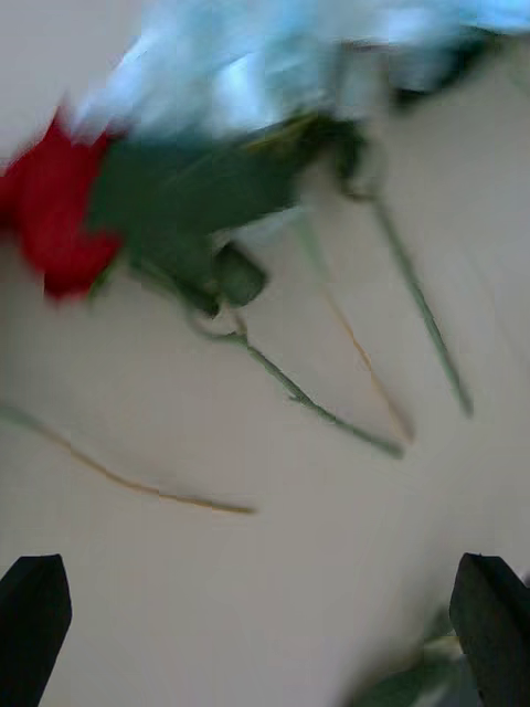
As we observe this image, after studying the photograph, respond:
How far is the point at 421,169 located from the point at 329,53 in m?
0.17

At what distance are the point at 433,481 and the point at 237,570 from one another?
0.17 metres

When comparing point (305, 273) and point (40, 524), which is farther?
point (305, 273)

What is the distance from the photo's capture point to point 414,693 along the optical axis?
1.085 ft

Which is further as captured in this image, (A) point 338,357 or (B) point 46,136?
(A) point 338,357

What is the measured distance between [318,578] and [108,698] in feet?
0.48

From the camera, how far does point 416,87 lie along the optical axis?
0.33 metres

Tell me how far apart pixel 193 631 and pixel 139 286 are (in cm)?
21.7

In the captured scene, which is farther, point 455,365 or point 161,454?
point 455,365

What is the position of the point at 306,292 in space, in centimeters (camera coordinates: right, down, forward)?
(3.0, -4.3, 30.1)

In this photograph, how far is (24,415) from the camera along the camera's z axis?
23.2 centimetres

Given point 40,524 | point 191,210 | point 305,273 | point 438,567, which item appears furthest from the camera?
point 438,567

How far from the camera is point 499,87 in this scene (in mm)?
378

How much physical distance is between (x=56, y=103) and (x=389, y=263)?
240mm

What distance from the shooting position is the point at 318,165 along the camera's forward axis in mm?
305

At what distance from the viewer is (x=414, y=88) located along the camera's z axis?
1.079ft

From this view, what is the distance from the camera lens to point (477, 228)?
1.206 feet

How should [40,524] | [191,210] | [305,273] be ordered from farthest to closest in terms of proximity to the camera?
[305,273]
[40,524]
[191,210]

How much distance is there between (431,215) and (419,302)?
0.234 feet

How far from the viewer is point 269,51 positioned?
18.3cm

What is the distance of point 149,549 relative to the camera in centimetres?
25.9

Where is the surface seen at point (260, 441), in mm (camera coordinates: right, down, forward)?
(-2, 58, 287)

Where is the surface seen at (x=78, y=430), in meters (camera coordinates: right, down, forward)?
(-0.103, 0.043, 0.243)
